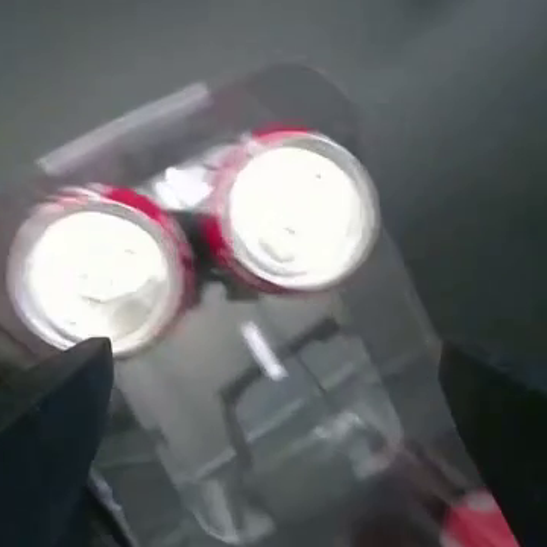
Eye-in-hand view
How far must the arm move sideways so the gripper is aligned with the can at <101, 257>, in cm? Best guess: 6.6 cm left.
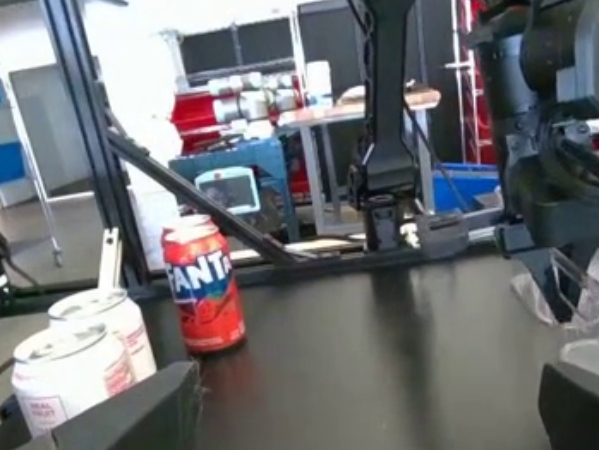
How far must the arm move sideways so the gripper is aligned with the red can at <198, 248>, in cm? Best guess: 13.0 cm left.
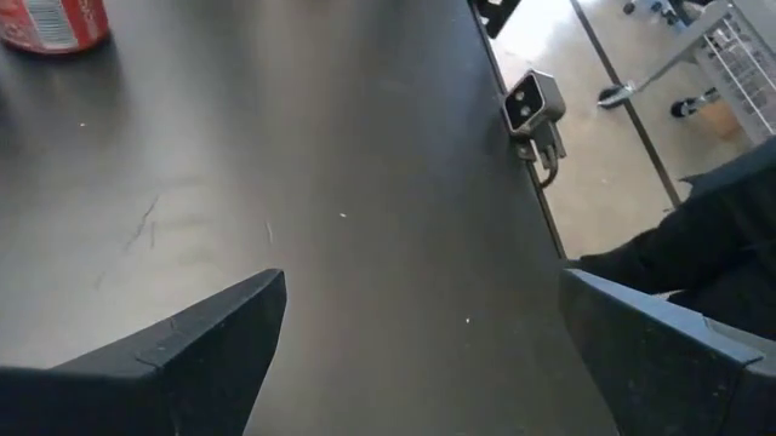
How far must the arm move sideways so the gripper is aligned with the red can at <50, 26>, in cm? Best guess: 21.8 cm left.
